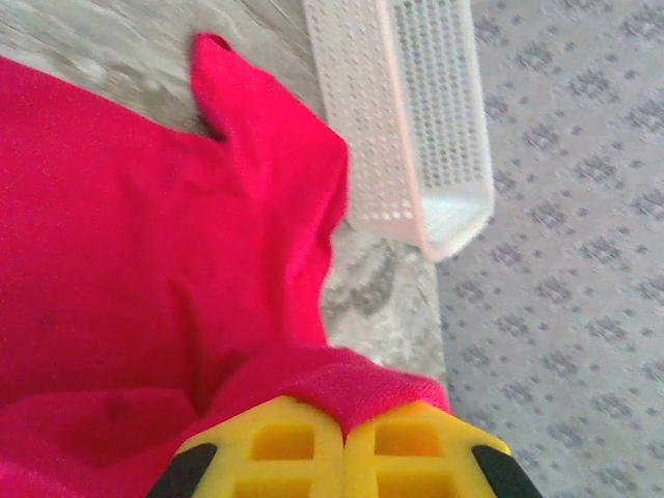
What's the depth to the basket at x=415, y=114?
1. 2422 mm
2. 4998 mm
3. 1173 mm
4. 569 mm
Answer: 4
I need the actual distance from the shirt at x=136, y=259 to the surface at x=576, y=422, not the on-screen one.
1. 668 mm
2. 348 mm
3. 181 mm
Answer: 1
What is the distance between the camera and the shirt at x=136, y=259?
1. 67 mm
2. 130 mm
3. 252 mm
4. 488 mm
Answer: 3
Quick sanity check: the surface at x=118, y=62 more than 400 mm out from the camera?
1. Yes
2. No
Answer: 2
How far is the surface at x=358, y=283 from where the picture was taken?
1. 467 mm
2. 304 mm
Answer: 1
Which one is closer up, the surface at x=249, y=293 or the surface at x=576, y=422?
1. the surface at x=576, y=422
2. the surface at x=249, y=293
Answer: 2
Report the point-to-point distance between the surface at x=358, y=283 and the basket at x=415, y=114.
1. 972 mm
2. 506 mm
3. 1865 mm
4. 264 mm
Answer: 4
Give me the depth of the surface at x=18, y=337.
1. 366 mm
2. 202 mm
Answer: 2
